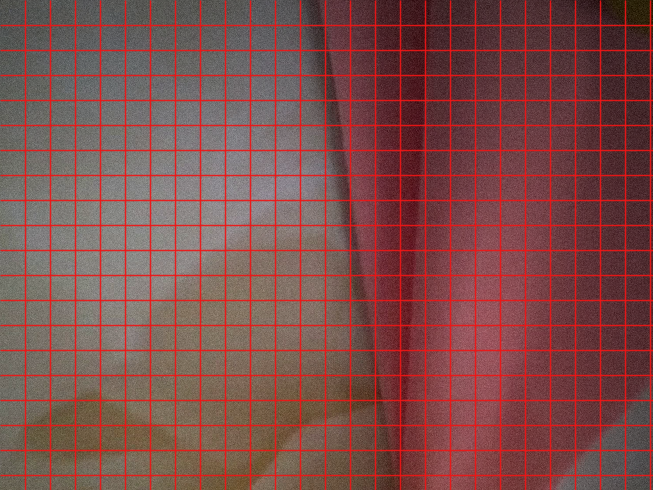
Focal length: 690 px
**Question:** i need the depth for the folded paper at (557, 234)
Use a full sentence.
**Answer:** Seen from the camera, the folded paper at (557, 234) lies at a depth of 91 mm.

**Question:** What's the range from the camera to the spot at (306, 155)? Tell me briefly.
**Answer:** The spot at (306, 155) sits 81 mm from the camera.

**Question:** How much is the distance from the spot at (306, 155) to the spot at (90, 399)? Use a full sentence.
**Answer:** The distance separating the spot at (306, 155) and the spot at (90, 399) is roughly 36 mm.

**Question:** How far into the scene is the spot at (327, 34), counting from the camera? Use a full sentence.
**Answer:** The distance between the lens and the spot at (327, 34) is 80 mm.

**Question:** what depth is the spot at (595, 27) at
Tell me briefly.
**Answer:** The spot at (595, 27) sits 87 mm from the camera.

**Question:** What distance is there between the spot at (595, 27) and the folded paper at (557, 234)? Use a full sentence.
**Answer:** The distance separating the spot at (595, 27) and the folded paper at (557, 234) is roughly 27 mm.

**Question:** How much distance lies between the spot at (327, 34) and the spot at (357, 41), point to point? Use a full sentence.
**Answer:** The spot at (327, 34) and the spot at (357, 41) are 4 mm apart.

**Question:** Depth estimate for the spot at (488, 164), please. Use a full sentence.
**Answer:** As far as I can tell, the spot at (488, 164) is 85 mm from the camera.

